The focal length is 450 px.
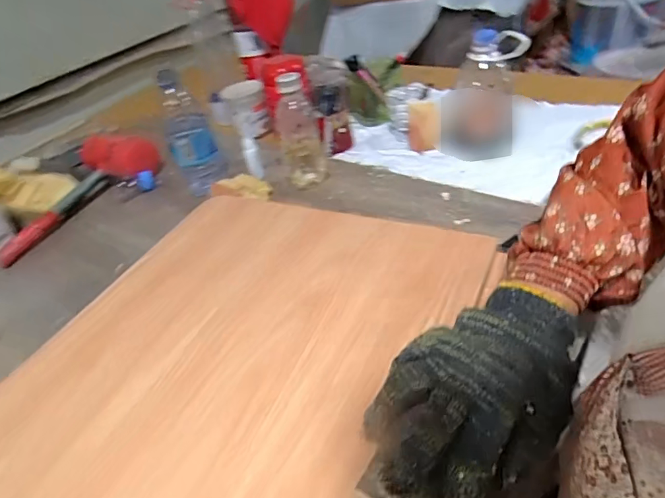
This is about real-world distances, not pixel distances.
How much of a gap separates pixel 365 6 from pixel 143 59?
67.8 centimetres

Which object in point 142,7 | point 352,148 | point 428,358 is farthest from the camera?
point 142,7

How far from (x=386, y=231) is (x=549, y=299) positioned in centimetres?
21.9

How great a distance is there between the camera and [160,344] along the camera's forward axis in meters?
0.44

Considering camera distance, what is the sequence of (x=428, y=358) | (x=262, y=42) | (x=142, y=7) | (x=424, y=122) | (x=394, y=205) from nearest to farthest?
(x=428, y=358), (x=394, y=205), (x=424, y=122), (x=262, y=42), (x=142, y=7)

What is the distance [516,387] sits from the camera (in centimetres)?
26.9

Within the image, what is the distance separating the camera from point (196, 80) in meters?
1.05

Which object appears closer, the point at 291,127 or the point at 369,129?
the point at 291,127

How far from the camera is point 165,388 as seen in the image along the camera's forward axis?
0.40 metres

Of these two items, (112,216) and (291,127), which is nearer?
(291,127)

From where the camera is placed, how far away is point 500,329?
29.9 centimetres

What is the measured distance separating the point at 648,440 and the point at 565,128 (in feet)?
2.01

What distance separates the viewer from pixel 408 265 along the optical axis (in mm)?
465

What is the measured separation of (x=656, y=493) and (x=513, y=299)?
0.15m

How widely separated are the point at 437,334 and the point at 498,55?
1.617 feet

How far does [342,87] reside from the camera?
81.2 centimetres

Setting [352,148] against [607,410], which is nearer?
[607,410]

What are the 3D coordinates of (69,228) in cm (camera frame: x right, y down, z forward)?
(-41.5, -3.2, 70.4)

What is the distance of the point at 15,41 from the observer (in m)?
1.02

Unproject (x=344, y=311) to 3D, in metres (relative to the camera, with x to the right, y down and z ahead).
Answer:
(0.011, 0.060, 0.430)

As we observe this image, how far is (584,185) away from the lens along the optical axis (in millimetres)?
332

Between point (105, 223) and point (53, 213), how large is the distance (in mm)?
88

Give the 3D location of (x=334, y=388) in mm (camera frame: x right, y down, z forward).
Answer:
(1, 113, 367)
